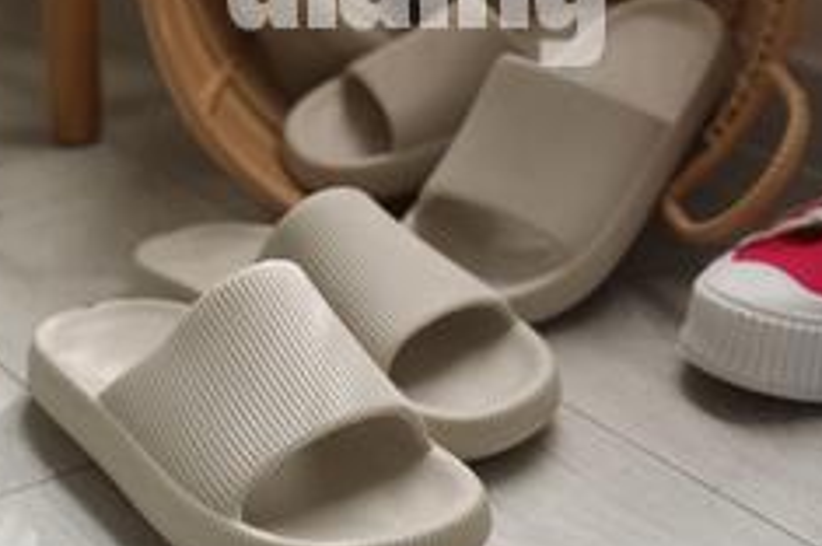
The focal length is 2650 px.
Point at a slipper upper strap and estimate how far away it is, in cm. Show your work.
Pixel: (250, 386)
Opposite edges: (131, 432), (355, 341)
Size in the image = sqrt((355 - 131)^2 + (432 - 341)^2) = 242 px
Actual size ≈ 10.9 cm
Distance from the camera = focal length * actual size / size in the image = 2650 * 10.9 / 242 = 119.4 cm
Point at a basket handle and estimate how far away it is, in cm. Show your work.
Pixel: (760, 187)
Opposite edges: (683, 239), (806, 96)
Size in the image = sqrt((806 - 683)^2 + (239 - 96)^2) = 189 px
Actual size ≈ 10.0 cm
Distance from the camera = focal length * actual size / size in the image = 2650 * 10.0 / 189 = 140.2 cm
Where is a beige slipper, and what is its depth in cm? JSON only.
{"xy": [260, 439], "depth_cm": 117.0}
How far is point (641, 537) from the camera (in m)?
1.22
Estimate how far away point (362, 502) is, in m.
1.19
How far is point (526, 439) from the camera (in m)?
1.28
